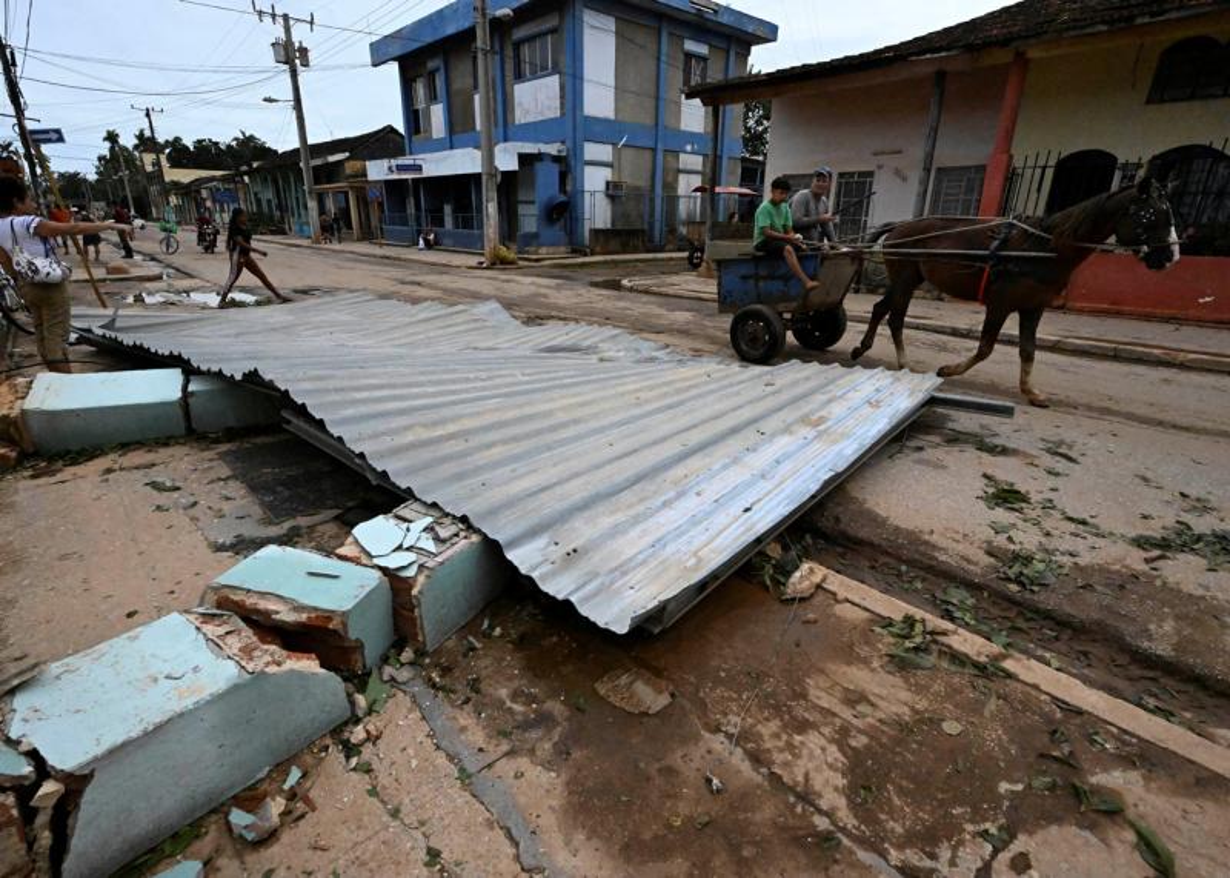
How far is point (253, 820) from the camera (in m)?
1.85
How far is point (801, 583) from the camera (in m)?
3.09
